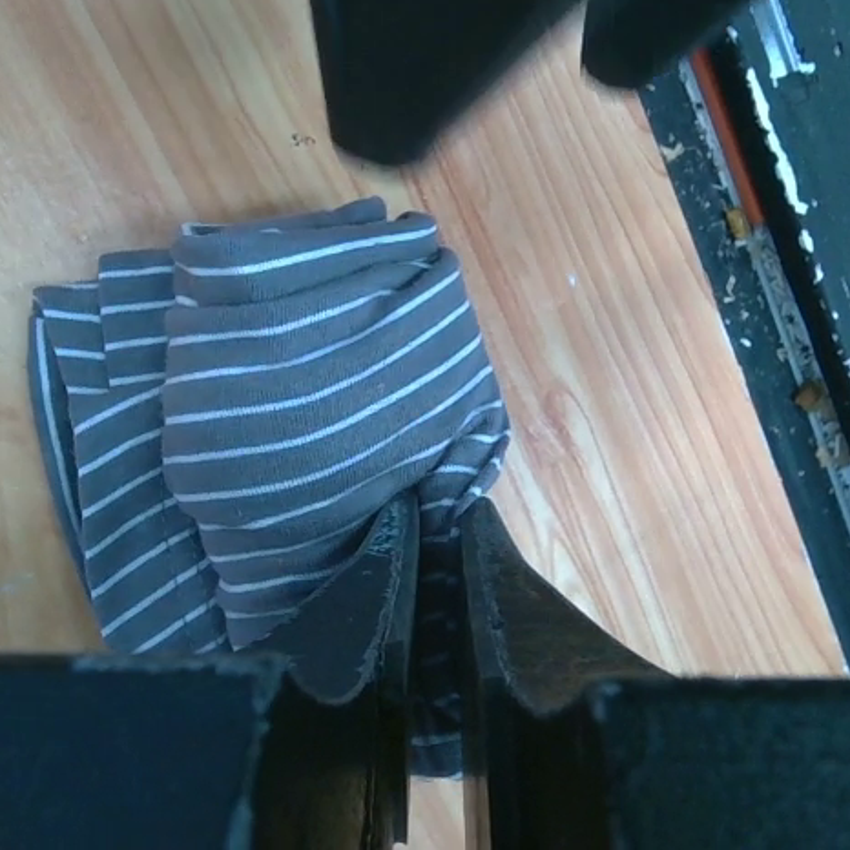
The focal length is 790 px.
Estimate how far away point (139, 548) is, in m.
0.14
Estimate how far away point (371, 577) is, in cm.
10.1
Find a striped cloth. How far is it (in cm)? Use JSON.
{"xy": [259, 365], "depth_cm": 12.9}
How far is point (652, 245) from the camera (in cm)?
20.2
